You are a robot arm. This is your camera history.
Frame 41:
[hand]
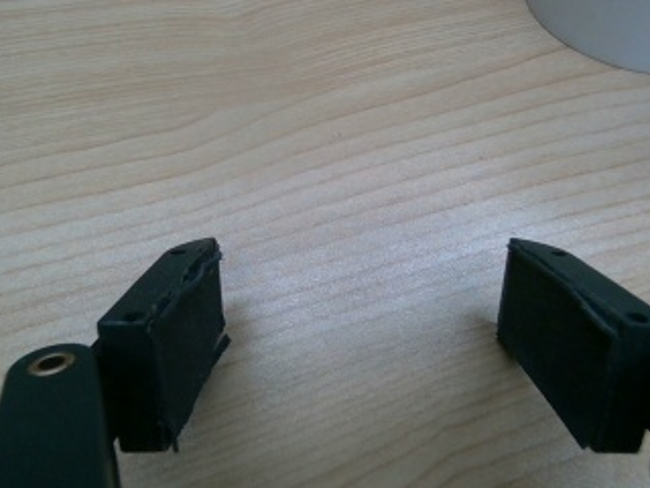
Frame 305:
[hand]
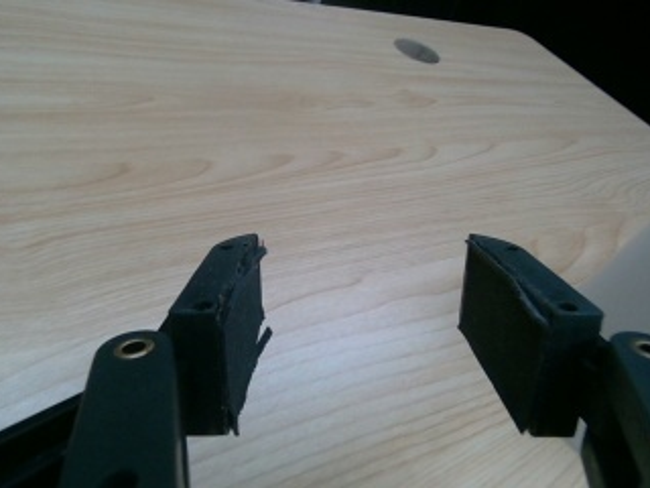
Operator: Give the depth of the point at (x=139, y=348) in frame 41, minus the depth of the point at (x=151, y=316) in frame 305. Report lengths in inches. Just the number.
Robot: -5.3
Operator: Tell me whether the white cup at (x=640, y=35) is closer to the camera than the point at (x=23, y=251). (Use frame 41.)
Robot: No.
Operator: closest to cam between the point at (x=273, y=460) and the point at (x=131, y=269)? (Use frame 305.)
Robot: point at (x=273, y=460)
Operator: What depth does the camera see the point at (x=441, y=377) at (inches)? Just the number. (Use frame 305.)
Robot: 9.2
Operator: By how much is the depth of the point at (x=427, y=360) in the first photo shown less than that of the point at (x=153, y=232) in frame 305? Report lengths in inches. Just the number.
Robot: 4.0
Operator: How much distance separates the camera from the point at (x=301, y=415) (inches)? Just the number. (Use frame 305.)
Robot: 7.6
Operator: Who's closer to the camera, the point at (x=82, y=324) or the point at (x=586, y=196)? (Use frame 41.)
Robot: point at (x=82, y=324)
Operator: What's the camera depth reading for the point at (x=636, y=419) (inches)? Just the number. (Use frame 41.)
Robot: 2.9
